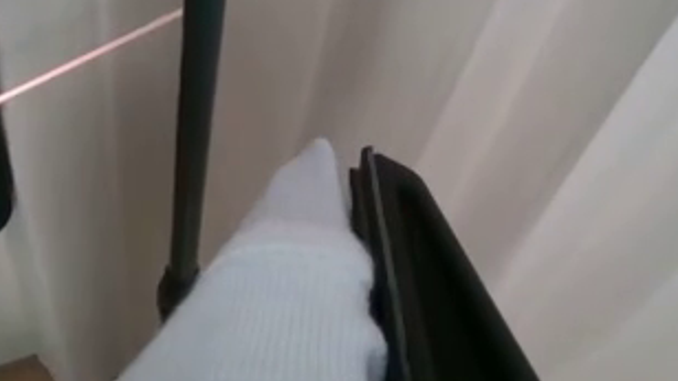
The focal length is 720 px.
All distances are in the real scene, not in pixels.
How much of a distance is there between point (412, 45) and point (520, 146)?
0.17 m

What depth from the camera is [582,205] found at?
2.650 ft

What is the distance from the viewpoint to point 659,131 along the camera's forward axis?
703 mm

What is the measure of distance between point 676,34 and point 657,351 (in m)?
0.60

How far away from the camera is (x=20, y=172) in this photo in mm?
794

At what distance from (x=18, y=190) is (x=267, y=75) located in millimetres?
348

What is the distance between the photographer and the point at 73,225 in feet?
2.94

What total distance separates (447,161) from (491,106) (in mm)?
85

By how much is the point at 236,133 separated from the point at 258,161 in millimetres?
47

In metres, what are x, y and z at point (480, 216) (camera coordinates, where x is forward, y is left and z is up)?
(0.826, -0.161, -0.031)

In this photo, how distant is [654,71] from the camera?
644mm

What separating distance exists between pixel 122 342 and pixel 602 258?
2.428 feet

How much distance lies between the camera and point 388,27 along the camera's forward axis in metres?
0.63

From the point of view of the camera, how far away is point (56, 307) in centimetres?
101.2

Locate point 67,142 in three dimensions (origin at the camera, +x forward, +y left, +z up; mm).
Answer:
(778, 302, 53)

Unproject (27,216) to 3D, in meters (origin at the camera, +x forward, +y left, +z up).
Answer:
(0.850, 0.381, -0.033)

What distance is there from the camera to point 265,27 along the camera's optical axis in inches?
25.45

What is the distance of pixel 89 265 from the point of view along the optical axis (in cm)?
97.5
